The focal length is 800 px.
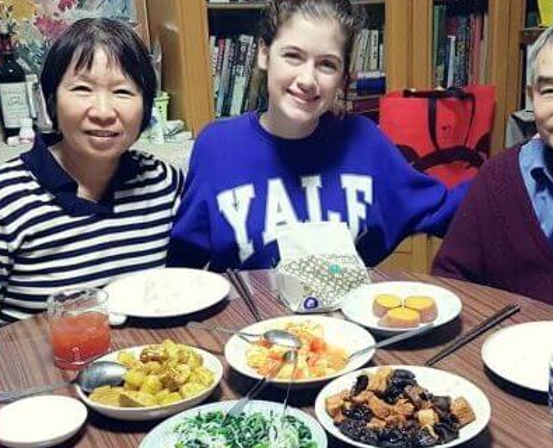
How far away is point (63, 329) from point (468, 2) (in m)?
2.59

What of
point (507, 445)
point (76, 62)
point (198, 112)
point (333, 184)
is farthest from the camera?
point (198, 112)

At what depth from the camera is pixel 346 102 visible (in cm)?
209

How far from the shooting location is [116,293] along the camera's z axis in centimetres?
155

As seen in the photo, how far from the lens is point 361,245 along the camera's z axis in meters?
2.01

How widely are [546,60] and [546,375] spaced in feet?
2.45

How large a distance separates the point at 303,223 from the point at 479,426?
93cm

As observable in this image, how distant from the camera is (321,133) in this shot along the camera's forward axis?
197cm

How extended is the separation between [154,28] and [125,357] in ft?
7.01

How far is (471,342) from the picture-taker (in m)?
1.31

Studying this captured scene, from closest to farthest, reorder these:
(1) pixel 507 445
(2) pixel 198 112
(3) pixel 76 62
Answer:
(1) pixel 507 445 → (3) pixel 76 62 → (2) pixel 198 112

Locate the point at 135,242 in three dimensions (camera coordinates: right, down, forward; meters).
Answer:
(-0.31, 0.04, 1.79)

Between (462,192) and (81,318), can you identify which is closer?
(81,318)

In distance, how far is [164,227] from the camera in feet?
6.06

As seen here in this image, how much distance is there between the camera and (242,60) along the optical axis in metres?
3.06

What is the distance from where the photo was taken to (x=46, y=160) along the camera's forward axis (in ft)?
5.56

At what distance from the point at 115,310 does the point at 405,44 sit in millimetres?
2154

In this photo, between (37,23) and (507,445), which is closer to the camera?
(507,445)

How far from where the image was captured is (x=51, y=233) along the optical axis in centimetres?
169

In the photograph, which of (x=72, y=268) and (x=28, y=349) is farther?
(x=72, y=268)

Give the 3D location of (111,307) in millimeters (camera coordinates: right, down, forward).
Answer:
(-304, 154, 1490)

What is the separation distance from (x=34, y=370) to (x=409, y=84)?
2365 millimetres

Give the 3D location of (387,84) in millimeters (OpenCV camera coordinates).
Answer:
(454, -569, 3283)
